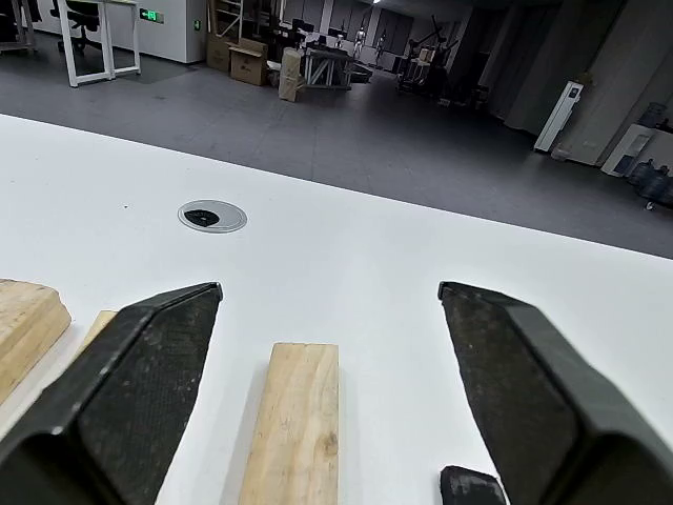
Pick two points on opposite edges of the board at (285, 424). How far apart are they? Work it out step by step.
Physical size ≈ 3.5 cm
Edge pixels: (256, 424), (338, 424)
Size in pixels = 338 − 256 = 82 px
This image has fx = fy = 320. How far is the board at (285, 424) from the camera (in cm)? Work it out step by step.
Distance from the camera = focal length × physical size ÷ size in pixels = 320 × 3.5 ÷ 82 = 13.7 cm
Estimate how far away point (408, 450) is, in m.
0.16
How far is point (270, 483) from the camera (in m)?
0.12
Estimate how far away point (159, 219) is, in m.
0.28
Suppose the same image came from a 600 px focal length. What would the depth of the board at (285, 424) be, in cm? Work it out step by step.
Distance from the camera = focal length × physical size ÷ size in pixels = 600 × 3.5 ÷ 82 = 25.6 cm
